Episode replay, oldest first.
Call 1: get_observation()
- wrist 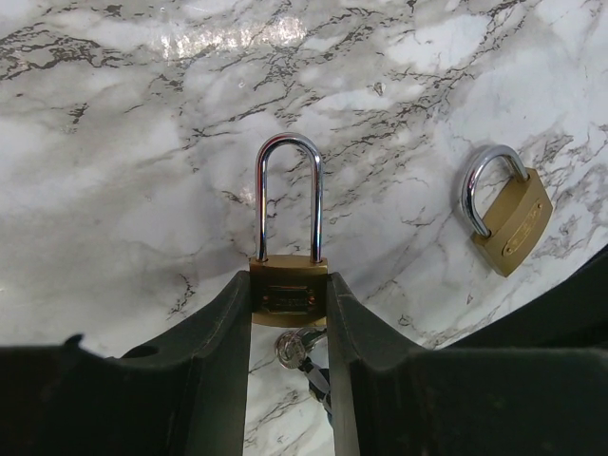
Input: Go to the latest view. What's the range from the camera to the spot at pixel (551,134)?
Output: 27.7 centimeters.
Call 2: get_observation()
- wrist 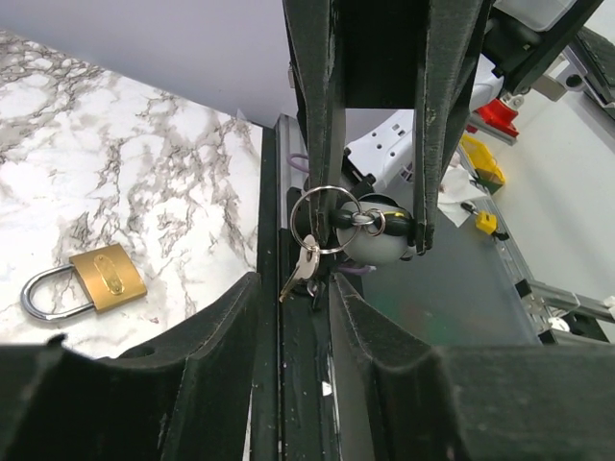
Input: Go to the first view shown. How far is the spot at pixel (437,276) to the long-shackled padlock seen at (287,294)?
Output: 17.1 centimeters.
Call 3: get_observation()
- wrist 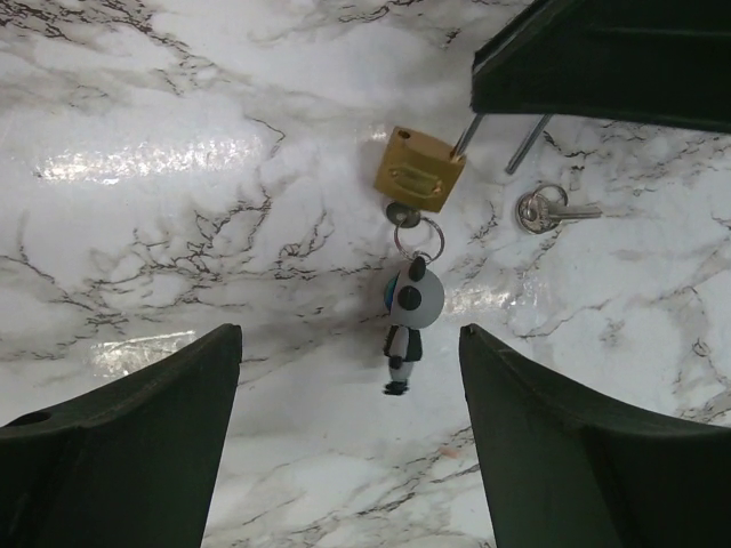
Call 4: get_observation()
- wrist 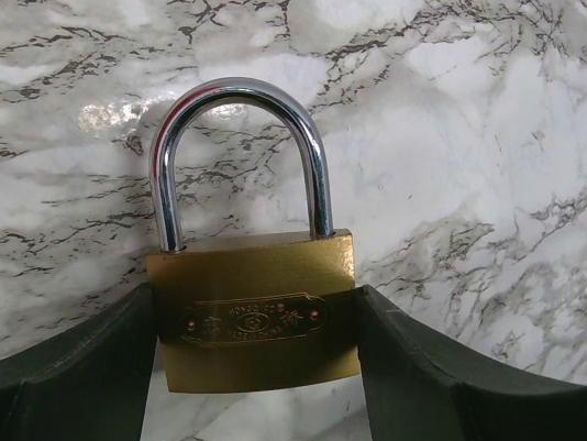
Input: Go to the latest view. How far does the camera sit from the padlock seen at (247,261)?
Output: 13.2 centimeters.
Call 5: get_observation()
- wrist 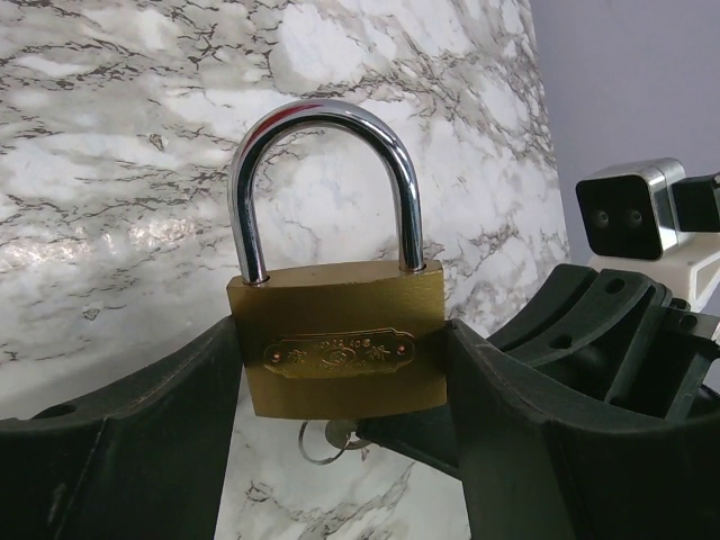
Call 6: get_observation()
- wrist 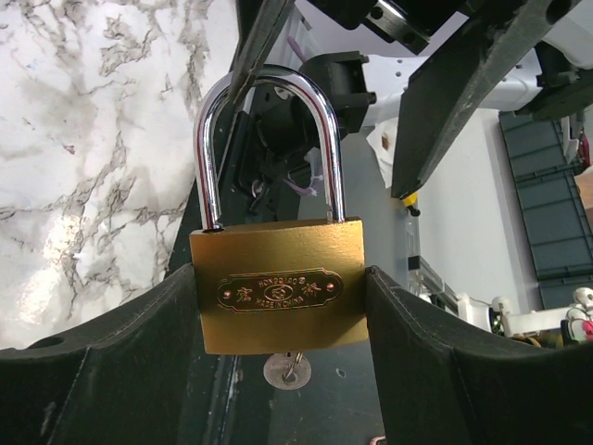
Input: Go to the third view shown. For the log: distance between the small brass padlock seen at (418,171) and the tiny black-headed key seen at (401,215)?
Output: 2.5 centimeters.
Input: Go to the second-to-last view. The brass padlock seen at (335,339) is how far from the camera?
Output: 13.4 centimeters.
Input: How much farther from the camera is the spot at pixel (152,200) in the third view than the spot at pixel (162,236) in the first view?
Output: 2.4 centimeters.
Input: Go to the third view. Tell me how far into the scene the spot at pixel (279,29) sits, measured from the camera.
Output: 17.4 centimeters.
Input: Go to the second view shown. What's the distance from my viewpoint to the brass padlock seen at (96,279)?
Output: 36.9 centimeters.
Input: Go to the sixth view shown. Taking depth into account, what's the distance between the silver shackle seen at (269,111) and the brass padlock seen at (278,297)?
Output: 35.8 centimeters.
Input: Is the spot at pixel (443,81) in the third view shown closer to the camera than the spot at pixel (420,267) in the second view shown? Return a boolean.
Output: True
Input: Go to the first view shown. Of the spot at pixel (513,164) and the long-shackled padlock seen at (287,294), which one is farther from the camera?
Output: The spot at pixel (513,164).
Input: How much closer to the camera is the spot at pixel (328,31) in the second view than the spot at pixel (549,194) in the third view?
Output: 9.7 centimeters.
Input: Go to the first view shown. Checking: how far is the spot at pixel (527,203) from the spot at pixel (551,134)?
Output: 6.5 centimeters.
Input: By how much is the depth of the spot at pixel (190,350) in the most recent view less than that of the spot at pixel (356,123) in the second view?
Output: 59.9 centimeters.
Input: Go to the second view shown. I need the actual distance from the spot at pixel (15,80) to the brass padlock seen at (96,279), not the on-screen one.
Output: 33.6 centimeters.
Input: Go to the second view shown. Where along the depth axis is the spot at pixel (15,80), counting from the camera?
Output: 49.9 centimeters.
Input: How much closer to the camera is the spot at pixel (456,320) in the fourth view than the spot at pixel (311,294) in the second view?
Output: 24.7 centimeters.
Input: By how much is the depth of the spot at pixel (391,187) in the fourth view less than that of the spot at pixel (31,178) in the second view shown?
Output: 21.3 centimeters.
